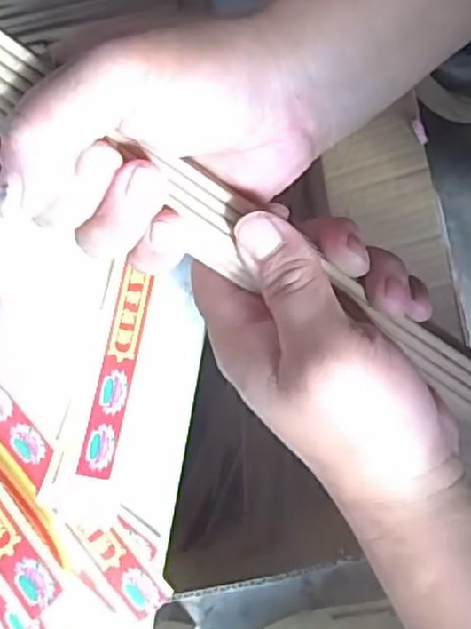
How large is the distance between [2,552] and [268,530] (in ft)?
0.744

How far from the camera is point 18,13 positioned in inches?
15.15

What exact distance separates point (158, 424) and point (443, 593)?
17.3 centimetres

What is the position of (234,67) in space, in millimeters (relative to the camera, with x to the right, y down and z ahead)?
(0, -85, 231)

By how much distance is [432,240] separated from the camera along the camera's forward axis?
520mm

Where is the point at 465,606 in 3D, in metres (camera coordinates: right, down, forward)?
(0.079, 0.098, 0.235)

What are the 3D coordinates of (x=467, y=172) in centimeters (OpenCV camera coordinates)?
(28.1, -17.1, 79.1)

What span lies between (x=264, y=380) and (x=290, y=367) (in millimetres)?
16

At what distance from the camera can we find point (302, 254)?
0.813 ft

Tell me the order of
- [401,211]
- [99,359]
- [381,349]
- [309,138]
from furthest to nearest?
1. [401,211]
2. [99,359]
3. [309,138]
4. [381,349]

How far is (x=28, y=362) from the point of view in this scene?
0.378 meters

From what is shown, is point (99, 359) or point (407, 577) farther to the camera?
point (99, 359)

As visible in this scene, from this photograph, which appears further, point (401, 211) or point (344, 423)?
point (401, 211)

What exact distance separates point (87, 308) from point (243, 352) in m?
0.144

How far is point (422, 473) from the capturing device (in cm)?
24.2

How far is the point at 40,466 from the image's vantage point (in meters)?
0.371

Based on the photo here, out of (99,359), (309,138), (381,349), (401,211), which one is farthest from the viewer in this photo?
(401,211)

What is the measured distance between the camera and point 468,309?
0.778 m

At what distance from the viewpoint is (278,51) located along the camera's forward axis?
240 millimetres

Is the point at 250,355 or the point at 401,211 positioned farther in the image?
the point at 401,211

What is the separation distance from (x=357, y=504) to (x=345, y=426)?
0.031 meters

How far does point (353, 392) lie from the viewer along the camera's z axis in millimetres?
233

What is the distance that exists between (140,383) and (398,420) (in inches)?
6.59
